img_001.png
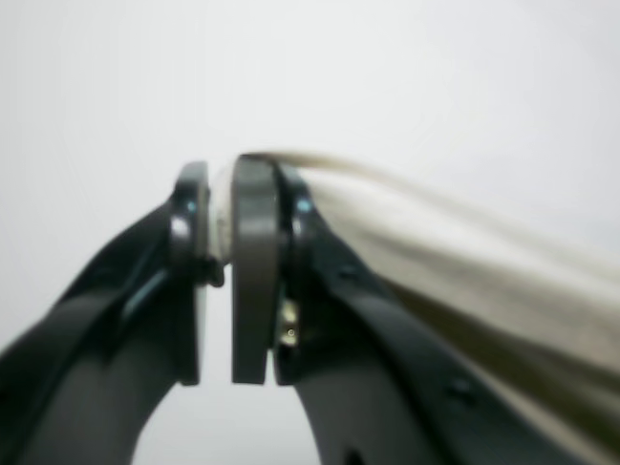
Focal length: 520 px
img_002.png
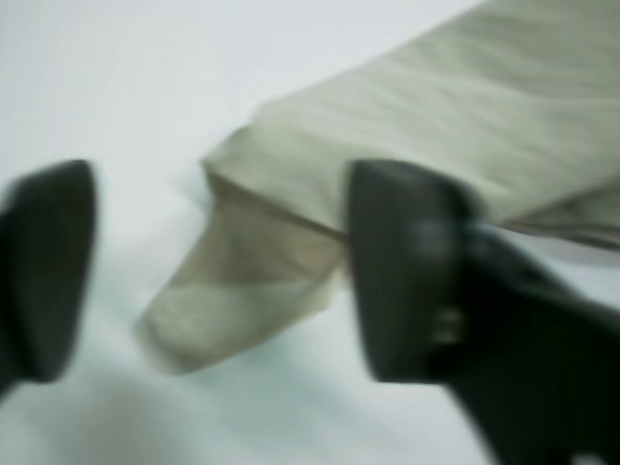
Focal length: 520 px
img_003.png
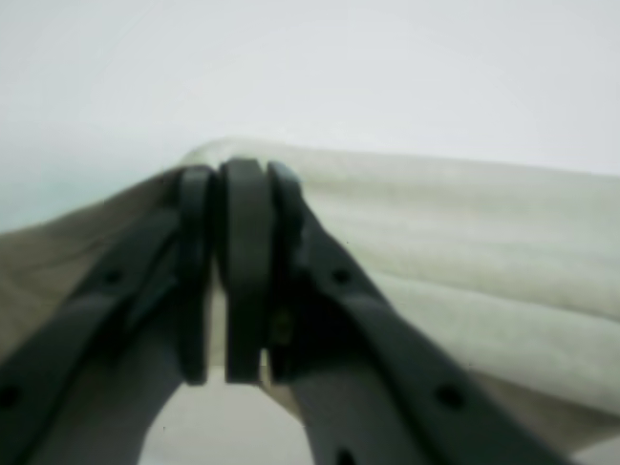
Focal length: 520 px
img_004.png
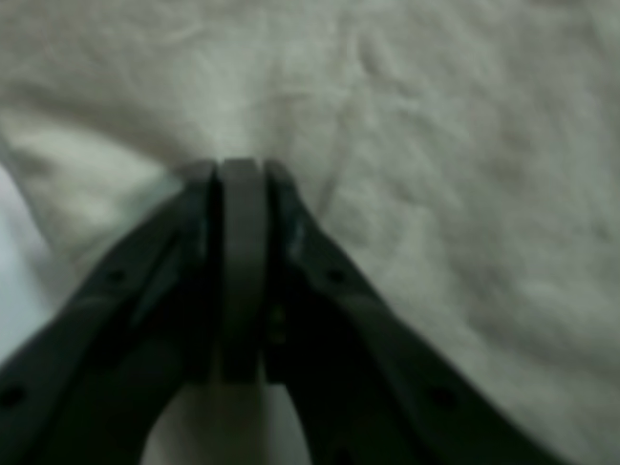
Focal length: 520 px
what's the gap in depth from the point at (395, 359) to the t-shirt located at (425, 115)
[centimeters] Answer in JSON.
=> {"value_cm": 7.3}
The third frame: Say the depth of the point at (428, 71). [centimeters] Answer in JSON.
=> {"value_cm": 34.9}
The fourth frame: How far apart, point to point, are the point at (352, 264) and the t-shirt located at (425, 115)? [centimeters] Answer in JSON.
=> {"value_cm": 6.7}
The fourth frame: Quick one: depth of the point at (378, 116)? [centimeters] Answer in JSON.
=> {"value_cm": 14.0}
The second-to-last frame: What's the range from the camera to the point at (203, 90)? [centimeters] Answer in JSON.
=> {"value_cm": 32.3}
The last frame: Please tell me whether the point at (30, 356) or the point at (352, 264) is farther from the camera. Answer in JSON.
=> {"value": "point at (352, 264)"}
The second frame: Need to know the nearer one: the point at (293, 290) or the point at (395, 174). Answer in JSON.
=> {"value": "point at (395, 174)"}
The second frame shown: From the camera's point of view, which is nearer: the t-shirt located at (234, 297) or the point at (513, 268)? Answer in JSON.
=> {"value": "point at (513, 268)"}
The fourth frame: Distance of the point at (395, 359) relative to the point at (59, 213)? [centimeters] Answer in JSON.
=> {"value_cm": 9.0}
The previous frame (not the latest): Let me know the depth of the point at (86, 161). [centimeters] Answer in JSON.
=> {"value_cm": 28.7}
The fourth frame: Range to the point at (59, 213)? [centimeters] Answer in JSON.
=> {"value_cm": 12.0}
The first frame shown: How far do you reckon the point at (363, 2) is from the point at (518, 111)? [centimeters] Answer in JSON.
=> {"value_cm": 15.3}
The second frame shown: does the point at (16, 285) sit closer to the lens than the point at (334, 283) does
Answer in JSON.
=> {"value": true}
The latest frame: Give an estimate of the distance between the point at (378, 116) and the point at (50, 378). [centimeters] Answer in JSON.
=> {"value_cm": 10.6}
